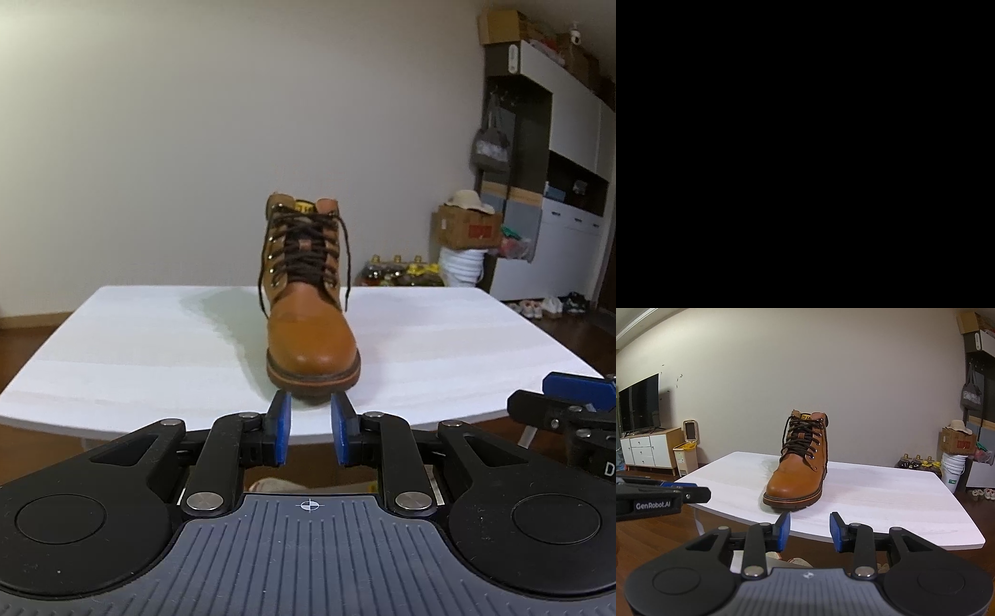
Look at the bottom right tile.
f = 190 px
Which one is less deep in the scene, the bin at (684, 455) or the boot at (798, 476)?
Of the bin at (684, 455) and the boot at (798, 476), the lower depth value goes to the boot.
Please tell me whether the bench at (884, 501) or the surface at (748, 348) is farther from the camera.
Out of the bench at (884, 501) and the surface at (748, 348), the one further from the camera is the surface at (748, 348).
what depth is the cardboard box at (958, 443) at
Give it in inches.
The cardboard box at (958, 443) has a depth from the camera of 58.9 inches.
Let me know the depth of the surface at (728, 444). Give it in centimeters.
From the viewpoint of this photo, the surface at (728, 444) is 212.8 centimeters away.
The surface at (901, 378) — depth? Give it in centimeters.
The distance between the lens and the surface at (901, 378) is 164.6 centimeters.
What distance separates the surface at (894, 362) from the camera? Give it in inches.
The camera sees the surface at (894, 362) at a depth of 62.9 inches.
